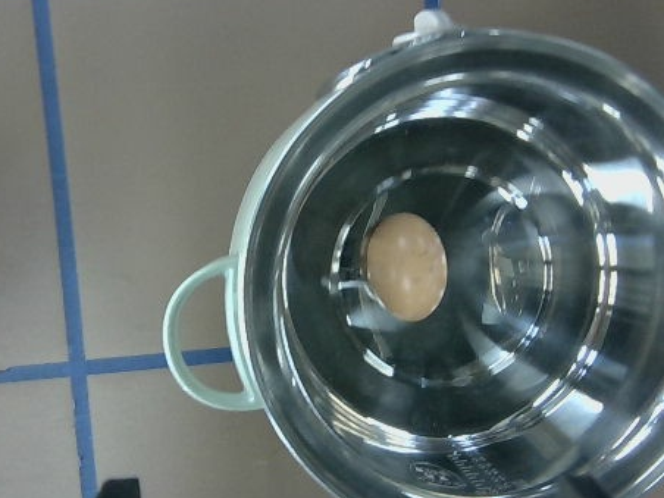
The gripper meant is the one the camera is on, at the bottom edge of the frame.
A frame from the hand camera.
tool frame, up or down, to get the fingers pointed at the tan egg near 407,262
up
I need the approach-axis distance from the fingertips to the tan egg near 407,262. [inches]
8.9in
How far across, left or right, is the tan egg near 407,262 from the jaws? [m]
0.053m to the right
